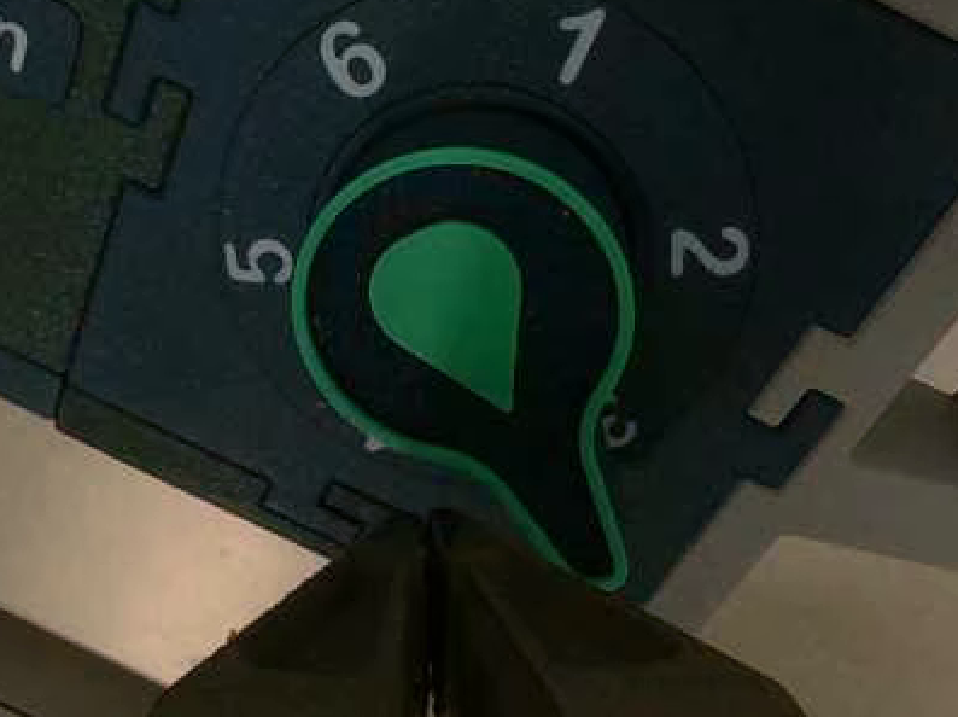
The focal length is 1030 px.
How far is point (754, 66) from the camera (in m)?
0.122
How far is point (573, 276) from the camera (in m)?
0.117
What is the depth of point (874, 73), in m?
0.120
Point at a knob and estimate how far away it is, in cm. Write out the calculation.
Location: (462, 336)
Edges: (299, 356), (623, 368)
Size in the image = √((623 − 299)² + (368 − 356)²) = 324 px
Real size ≈ 3.9 cm
Distance = focal length × real size ÷ size in the image = 1030 × 3.9 ÷ 324 = 12.4 cm
